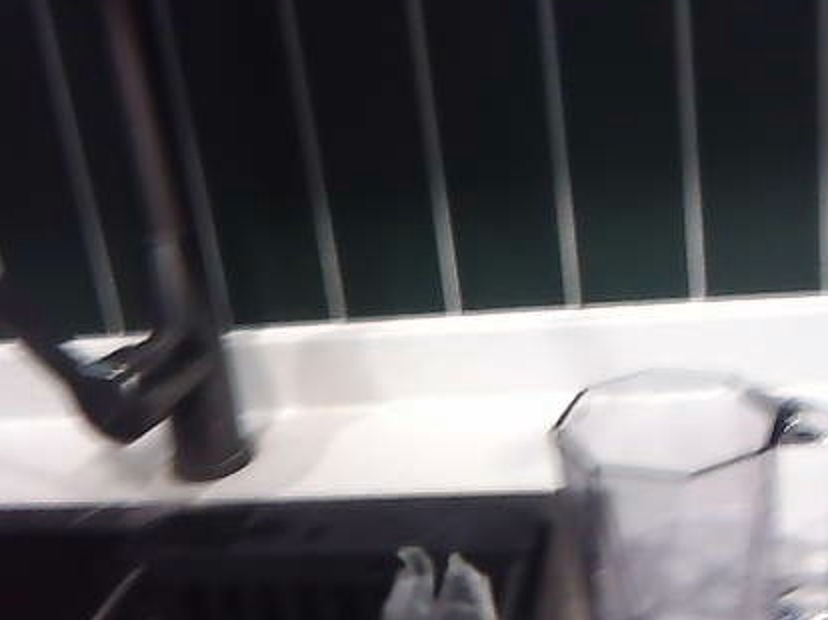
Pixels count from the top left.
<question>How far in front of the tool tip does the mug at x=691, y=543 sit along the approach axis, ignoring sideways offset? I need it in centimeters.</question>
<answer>14.0 centimeters</answer>
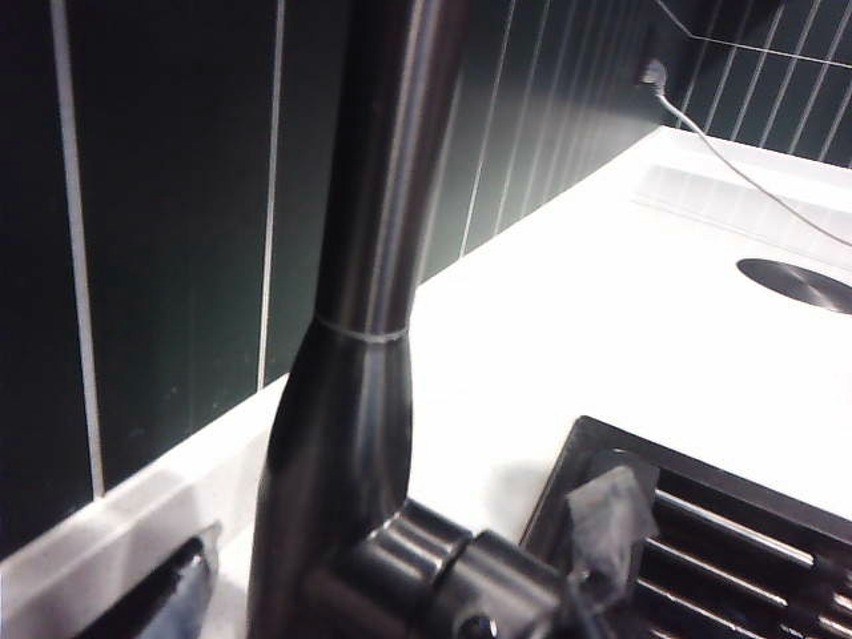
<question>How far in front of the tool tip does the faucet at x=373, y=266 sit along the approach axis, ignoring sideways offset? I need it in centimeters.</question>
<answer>5.6 centimeters</answer>
